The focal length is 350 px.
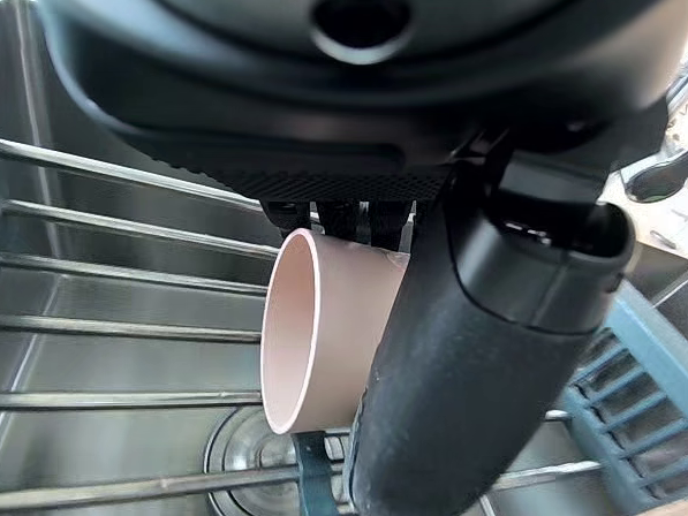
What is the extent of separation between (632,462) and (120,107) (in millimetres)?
303

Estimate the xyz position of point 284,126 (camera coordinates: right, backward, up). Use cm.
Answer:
(-0.9, -5.5, 2.0)

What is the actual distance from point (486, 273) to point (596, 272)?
0.058 feet

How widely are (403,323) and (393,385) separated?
15 mm

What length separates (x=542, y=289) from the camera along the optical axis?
0.059 metres

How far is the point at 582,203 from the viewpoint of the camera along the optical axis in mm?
59

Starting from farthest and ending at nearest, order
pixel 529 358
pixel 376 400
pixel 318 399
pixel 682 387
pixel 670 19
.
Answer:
pixel 682 387, pixel 318 399, pixel 376 400, pixel 529 358, pixel 670 19

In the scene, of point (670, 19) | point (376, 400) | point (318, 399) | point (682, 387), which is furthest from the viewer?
point (682, 387)

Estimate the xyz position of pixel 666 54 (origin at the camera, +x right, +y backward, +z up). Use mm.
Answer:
(43, -44, 27)

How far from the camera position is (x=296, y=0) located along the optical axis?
4.2 centimetres

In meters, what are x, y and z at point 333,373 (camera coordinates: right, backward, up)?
(-0.004, -0.130, -0.043)

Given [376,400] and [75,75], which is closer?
[75,75]

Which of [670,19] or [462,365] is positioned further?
[462,365]

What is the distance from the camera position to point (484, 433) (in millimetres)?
74

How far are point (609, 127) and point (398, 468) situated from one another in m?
0.084

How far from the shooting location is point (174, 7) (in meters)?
0.044

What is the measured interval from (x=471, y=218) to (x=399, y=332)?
1.27 inches

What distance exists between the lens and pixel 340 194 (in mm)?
95

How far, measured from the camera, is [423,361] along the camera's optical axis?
7.3 cm

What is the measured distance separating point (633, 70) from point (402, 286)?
56mm

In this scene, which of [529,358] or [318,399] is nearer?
[529,358]

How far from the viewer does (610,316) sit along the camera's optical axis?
24.1 cm

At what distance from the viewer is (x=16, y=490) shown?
0.142 meters
